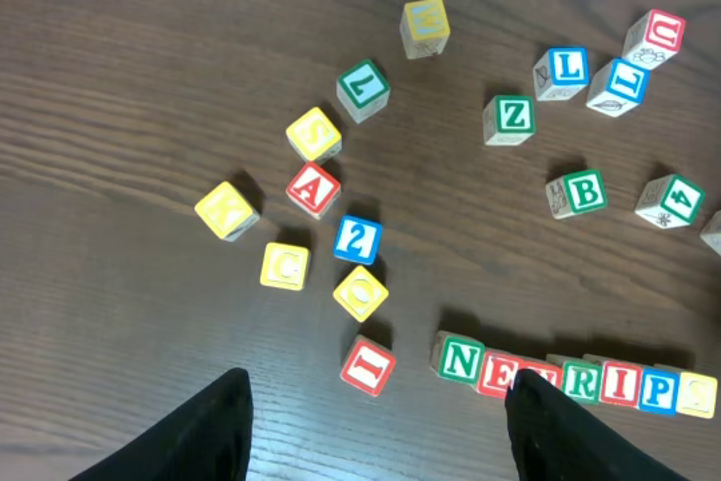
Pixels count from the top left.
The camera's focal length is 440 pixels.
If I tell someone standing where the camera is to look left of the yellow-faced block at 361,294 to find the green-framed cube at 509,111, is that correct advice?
No

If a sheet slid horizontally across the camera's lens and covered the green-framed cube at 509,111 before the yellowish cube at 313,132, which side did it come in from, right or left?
Right

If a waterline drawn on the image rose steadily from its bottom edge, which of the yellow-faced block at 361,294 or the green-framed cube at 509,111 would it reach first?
The yellow-faced block

